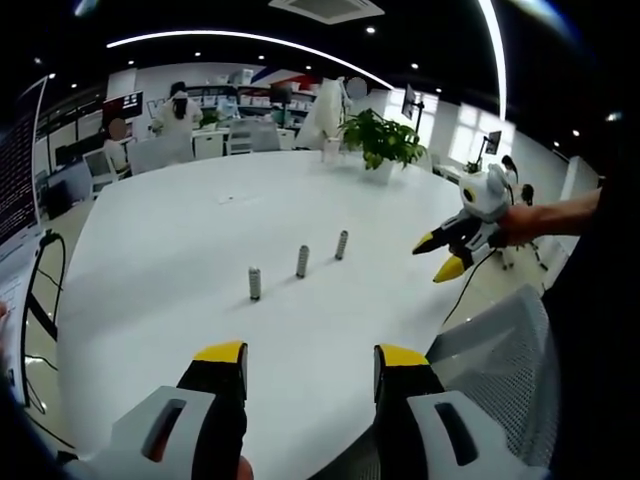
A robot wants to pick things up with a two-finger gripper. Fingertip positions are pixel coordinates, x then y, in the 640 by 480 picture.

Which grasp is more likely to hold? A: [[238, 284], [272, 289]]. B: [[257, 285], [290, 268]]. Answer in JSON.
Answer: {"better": "A", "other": "finger_hits_object"}

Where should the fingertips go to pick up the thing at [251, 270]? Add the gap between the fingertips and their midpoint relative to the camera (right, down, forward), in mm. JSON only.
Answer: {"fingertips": [[240, 283], [270, 288]], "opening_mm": 43, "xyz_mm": [-81, 49, 278]}

